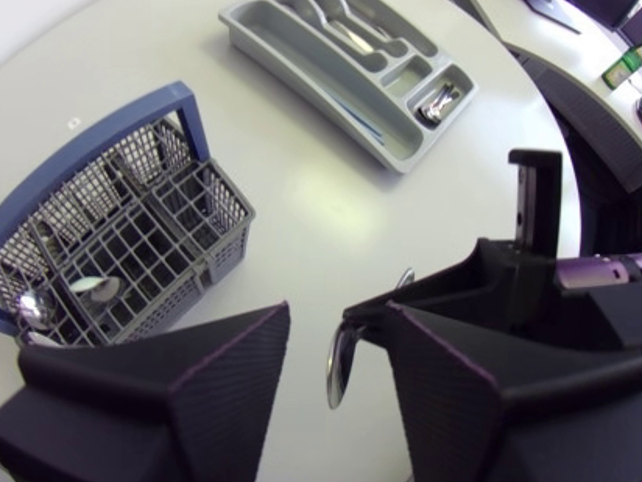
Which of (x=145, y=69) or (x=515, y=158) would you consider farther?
(x=145, y=69)

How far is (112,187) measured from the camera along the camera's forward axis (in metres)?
0.25

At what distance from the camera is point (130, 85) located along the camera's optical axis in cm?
41.3

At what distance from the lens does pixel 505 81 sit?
620 millimetres

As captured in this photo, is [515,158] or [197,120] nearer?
[515,158]

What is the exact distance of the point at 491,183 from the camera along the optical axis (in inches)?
19.85

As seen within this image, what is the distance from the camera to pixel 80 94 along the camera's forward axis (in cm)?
39.0

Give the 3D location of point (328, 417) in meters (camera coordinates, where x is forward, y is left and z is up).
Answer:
(0.343, -0.006, -0.188)

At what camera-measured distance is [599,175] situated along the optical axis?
5.696ft

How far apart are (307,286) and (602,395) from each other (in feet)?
1.16

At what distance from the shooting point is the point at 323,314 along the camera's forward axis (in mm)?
379

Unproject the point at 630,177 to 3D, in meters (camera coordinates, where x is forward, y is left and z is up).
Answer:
(1.626, -2.019, 0.390)

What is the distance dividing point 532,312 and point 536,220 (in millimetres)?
42

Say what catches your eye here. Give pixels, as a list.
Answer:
- spoon (337, 365)
- tray (273, 39)

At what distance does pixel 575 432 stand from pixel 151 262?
26.9cm

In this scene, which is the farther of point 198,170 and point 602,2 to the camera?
point 602,2

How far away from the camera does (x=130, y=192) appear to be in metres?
0.25

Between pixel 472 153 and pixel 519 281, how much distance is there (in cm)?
44.4
